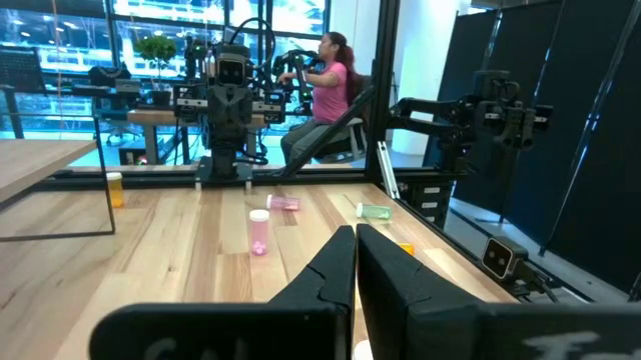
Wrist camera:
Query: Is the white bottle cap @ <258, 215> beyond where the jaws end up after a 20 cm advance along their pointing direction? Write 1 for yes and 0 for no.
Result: 1
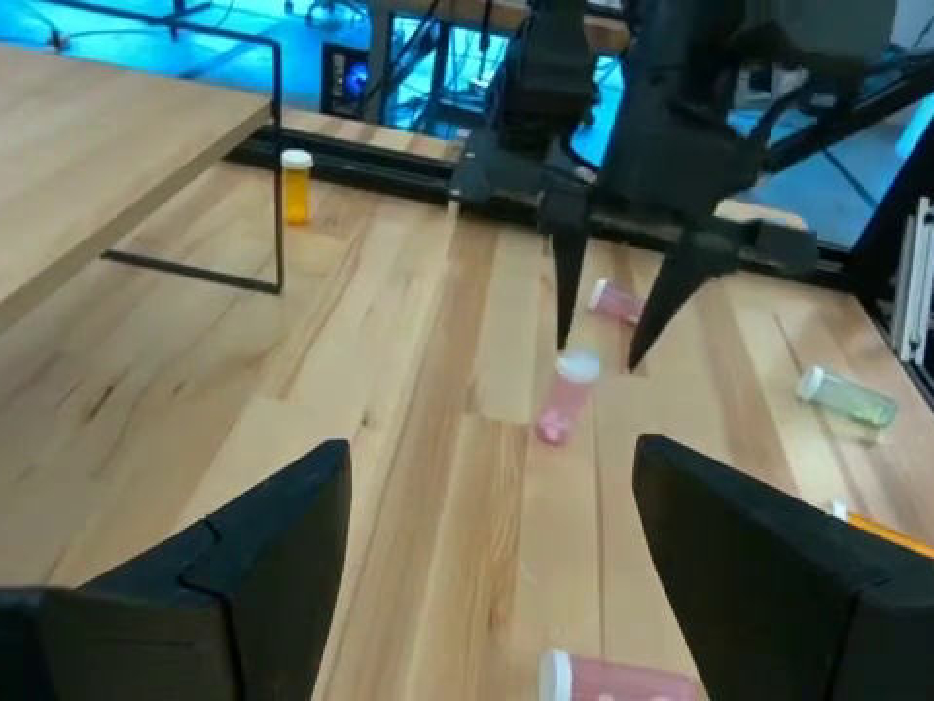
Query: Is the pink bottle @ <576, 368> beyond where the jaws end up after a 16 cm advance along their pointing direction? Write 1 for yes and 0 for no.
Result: 1
